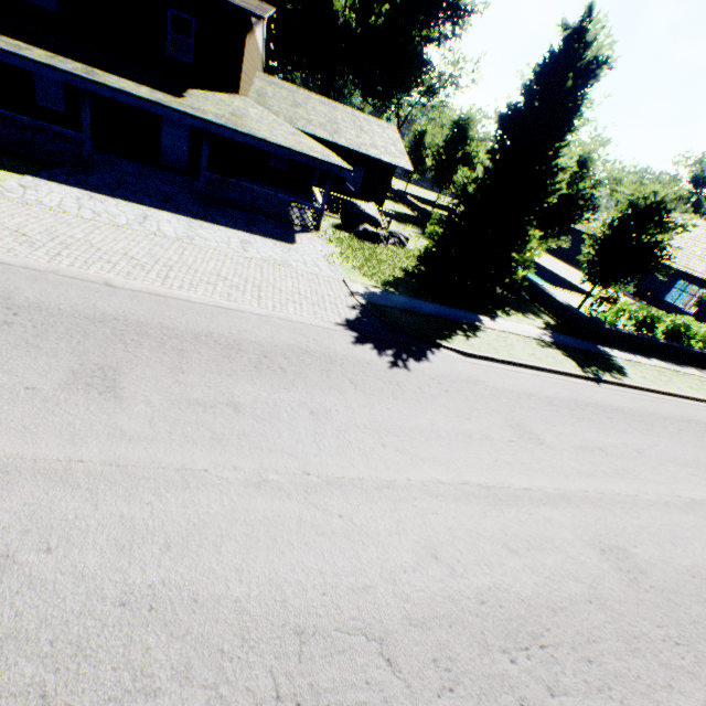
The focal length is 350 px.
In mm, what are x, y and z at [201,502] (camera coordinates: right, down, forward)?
(-1779, 1753, 4141)

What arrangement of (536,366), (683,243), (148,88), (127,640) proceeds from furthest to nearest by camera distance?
(683,243), (148,88), (536,366), (127,640)

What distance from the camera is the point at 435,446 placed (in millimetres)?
6285

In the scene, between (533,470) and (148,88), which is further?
(148,88)

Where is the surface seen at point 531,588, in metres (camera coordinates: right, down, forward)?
(2.30, 3.04, 4.56)

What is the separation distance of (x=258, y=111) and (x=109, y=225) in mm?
9751

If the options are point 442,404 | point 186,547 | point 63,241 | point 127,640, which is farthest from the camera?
point 63,241

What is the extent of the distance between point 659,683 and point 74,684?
5.96m

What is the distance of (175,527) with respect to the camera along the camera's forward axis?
3.82m

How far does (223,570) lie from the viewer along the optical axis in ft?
11.9

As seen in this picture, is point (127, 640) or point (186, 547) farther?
point (186, 547)

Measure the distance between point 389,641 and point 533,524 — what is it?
122 inches

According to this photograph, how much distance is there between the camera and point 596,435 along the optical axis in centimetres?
852

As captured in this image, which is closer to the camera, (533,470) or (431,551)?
(431,551)

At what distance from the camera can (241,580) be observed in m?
3.60

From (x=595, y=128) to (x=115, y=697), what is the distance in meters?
88.9

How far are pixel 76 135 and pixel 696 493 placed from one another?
69.8 ft

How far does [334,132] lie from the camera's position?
22141 mm

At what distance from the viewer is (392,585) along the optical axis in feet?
13.3

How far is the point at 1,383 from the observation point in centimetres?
461

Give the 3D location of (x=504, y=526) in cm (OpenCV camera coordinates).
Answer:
(226, 259, 527)

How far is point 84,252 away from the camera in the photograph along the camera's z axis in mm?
7992

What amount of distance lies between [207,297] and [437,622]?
7.35 m
